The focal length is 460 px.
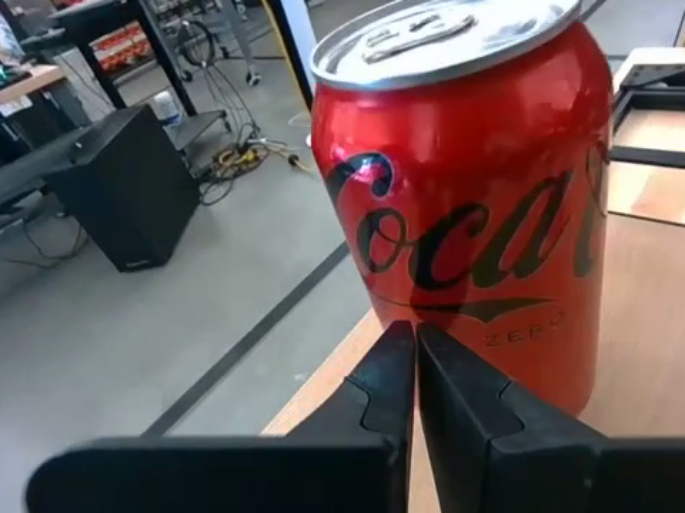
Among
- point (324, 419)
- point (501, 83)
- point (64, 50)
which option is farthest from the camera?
point (64, 50)

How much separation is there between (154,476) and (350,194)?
75mm

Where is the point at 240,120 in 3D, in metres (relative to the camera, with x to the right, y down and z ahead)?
(-0.694, -0.934, 3.220)

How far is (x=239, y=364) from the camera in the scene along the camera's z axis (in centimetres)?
157.7

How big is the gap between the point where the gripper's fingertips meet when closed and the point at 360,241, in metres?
0.027

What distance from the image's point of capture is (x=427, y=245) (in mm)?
99

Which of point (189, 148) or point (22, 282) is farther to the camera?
point (189, 148)

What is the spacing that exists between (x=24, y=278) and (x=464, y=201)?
2881 millimetres

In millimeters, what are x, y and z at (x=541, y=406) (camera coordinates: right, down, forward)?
(28, 21, 63)

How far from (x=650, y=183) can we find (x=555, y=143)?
424 millimetres

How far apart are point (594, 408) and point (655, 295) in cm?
5.6

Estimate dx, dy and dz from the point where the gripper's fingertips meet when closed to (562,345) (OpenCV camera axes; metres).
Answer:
(0.041, 0.004, 0.010)

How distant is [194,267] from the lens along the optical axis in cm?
209.2

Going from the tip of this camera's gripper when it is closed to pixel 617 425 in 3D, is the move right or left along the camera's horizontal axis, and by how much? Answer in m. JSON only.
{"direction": "right", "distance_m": 0.067}

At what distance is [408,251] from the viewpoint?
0.333 ft

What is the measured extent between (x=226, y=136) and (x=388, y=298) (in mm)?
3184

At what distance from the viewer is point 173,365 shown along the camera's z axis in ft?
5.451

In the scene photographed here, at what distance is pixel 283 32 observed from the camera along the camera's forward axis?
7.493ft

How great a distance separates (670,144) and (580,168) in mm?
478

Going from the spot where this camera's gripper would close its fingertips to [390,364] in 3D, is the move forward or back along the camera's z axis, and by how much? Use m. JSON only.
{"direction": "back", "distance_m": 0.029}

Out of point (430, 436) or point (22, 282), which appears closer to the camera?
point (430, 436)

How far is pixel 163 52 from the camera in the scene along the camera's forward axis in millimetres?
3070

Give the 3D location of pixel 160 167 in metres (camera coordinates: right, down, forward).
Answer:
(-0.868, -0.428, 2.272)

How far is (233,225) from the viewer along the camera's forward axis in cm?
226.0

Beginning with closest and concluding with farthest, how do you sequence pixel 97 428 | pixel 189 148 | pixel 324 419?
pixel 324 419
pixel 97 428
pixel 189 148

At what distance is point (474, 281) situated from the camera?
0.102 metres

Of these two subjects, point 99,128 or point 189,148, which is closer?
point 99,128
